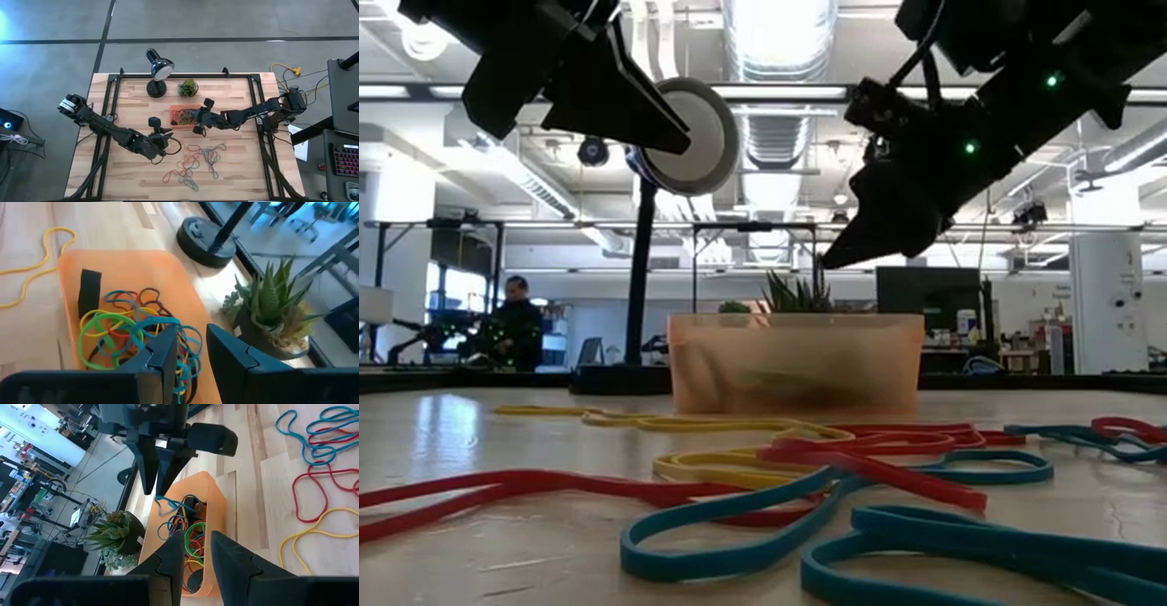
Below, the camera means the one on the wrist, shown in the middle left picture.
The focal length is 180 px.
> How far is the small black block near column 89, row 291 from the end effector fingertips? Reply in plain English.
Close to 126 mm.
